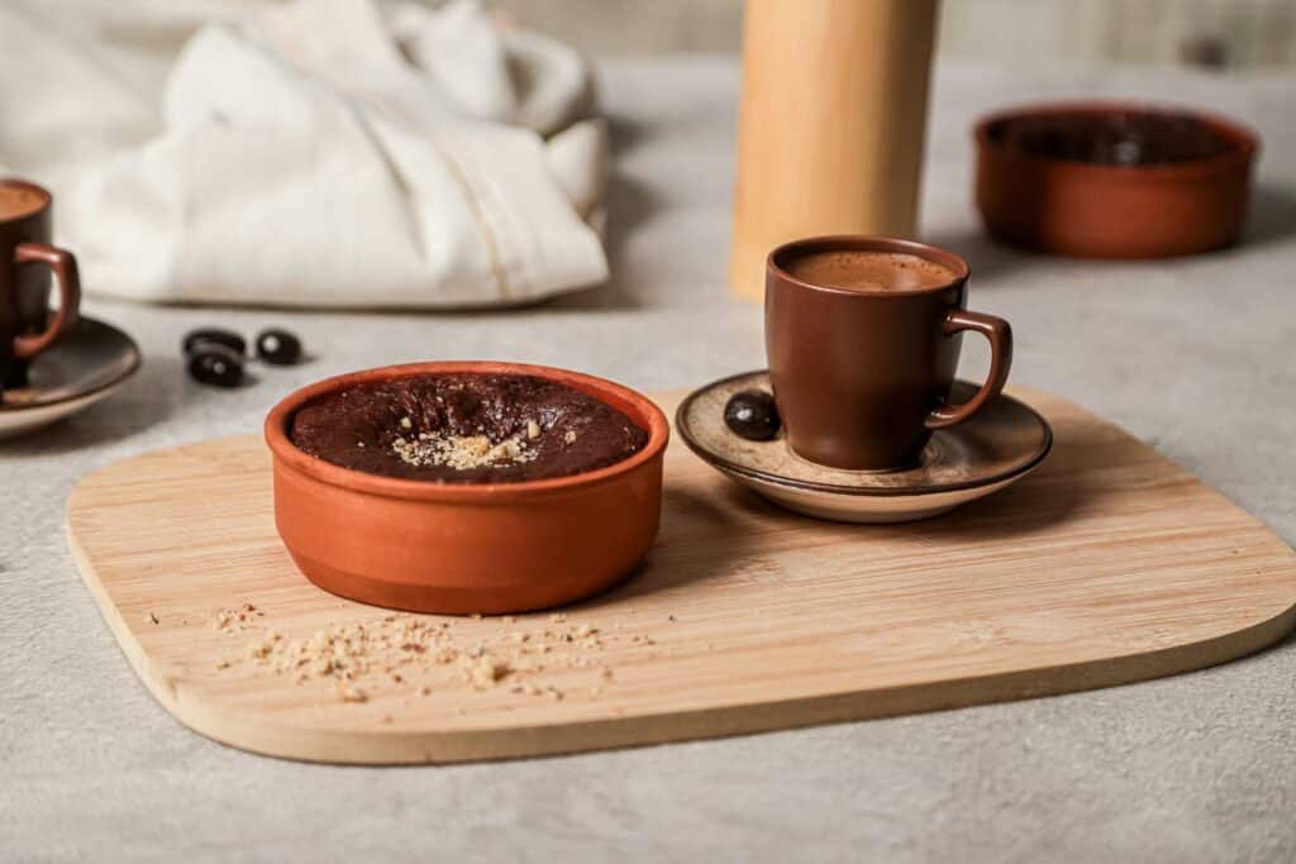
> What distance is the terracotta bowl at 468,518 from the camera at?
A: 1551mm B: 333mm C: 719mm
C
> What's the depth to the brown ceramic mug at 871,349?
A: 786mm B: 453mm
A
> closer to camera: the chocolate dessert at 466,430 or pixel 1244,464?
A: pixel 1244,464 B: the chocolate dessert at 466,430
B
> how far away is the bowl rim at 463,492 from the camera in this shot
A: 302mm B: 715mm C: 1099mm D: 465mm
B
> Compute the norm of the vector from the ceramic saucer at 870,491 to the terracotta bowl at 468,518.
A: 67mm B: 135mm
B
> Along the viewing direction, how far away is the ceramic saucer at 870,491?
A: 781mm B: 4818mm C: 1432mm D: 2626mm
A
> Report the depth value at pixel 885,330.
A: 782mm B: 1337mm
A
